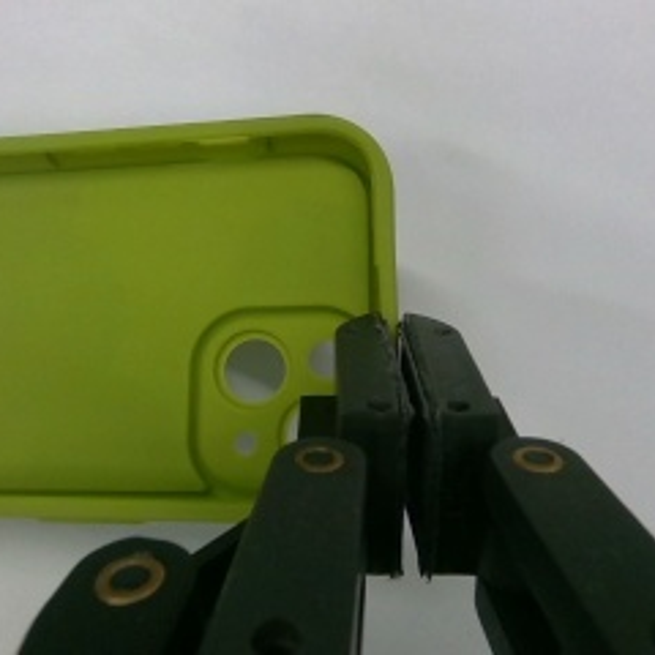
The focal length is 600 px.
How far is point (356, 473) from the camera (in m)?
0.066
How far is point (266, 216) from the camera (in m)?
0.101
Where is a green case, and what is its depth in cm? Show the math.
Pixel: (58, 304)
Endpoints: (79, 135), (79, 517)
Size in the image = 517 - 135 = 382 px
True size ≈ 6.3 cm
Distance from the camera = focal length × true size / size in the image = 600 × 6.3 / 382 = 9.9 cm
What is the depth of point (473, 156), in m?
0.164
